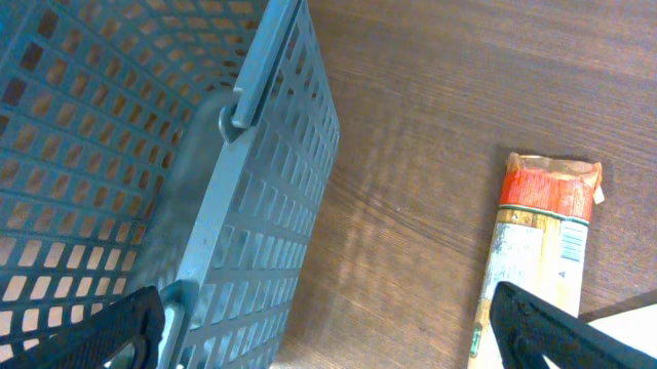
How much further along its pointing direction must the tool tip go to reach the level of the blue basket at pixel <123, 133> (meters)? 0.305
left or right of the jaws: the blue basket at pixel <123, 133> left
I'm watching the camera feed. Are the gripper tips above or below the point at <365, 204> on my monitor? below
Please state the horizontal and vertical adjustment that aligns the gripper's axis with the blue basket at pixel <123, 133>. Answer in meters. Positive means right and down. (-0.242, 0.045)
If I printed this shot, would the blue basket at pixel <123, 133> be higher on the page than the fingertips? yes
